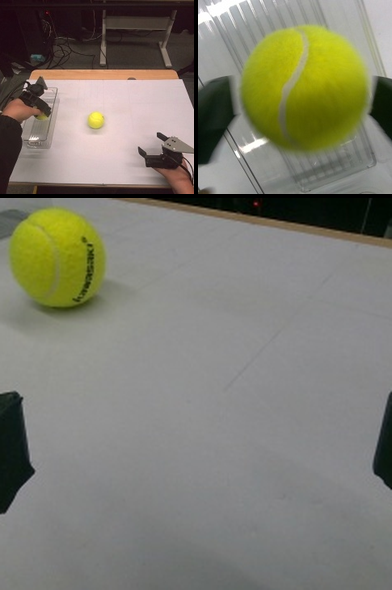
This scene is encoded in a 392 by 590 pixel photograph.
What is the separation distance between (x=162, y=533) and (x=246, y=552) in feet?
0.10

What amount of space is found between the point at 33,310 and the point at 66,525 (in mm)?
182

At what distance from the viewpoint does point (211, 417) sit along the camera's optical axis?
0.18 metres

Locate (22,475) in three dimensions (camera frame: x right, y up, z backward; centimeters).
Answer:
(-4.2, -2.0, -8.4)

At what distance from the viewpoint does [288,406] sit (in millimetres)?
191

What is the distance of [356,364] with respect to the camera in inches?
8.65

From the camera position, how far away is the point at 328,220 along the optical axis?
149.1 cm

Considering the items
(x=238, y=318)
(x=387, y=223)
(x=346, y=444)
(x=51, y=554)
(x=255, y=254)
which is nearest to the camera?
(x=51, y=554)

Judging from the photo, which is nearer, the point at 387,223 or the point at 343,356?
the point at 343,356

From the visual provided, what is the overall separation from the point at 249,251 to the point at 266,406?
0.728ft

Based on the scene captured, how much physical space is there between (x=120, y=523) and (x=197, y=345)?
5.02 inches

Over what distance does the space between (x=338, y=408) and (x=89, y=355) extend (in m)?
0.14

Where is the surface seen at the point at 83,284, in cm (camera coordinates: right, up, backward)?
(-7.7, 7.5, -23.8)

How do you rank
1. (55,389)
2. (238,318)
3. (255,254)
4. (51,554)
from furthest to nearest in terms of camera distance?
(255,254) → (238,318) → (55,389) → (51,554)

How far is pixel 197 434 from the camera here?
0.17m

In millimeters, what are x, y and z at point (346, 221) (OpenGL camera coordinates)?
(587, 674, -1440)

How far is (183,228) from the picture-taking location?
0.41 metres

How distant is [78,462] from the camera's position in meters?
0.16

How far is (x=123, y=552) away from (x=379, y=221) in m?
1.57

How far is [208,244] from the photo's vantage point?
0.37 metres

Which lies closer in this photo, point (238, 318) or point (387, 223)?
point (238, 318)

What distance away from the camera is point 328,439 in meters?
0.17

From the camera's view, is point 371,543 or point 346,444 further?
point 346,444
